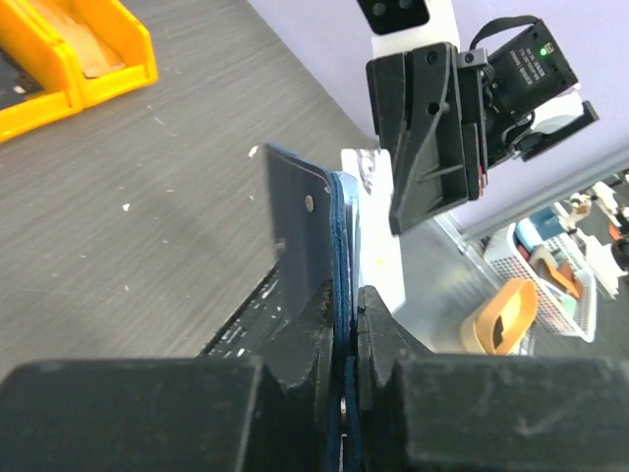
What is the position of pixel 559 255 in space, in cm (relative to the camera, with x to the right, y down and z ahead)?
(65.5, 5.1, 107.7)

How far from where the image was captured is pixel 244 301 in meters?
0.593

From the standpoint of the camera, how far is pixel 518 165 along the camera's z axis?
825 millimetres

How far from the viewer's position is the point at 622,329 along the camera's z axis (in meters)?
3.348

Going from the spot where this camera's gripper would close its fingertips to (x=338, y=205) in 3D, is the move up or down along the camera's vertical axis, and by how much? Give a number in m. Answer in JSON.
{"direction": "up", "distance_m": 0.027}

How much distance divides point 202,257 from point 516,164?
632mm

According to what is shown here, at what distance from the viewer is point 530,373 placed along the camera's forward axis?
0.032 metres

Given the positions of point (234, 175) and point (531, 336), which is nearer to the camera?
point (234, 175)

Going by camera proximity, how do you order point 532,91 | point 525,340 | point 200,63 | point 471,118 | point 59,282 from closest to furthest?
1. point 471,118
2. point 532,91
3. point 59,282
4. point 200,63
5. point 525,340

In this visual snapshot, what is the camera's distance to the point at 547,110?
441 mm

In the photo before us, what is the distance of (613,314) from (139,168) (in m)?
4.018

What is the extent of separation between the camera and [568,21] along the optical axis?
2.130 feet

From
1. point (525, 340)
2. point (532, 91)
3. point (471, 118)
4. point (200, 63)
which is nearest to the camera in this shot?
point (471, 118)

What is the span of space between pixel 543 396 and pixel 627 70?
84.0 centimetres

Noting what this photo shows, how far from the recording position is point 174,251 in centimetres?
56.5

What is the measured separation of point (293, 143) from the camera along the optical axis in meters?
0.779

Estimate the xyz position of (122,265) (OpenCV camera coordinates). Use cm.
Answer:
(-22.6, 3.6, 52.1)

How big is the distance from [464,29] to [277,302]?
1.855 feet

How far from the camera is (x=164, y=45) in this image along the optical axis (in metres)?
0.697

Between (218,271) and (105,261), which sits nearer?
(105,261)

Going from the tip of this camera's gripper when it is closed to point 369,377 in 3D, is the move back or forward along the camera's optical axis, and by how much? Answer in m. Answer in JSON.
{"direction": "back", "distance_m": 0.109}

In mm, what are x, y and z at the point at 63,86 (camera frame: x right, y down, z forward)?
(-293, -176, 523)

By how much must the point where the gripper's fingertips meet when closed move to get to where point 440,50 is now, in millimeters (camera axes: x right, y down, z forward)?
(65, -130, 99)

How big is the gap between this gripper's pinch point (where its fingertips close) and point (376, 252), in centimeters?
6.8

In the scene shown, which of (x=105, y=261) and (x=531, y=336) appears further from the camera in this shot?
(x=531, y=336)

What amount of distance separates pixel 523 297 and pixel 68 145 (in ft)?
2.738

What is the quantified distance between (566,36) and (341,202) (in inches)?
29.67
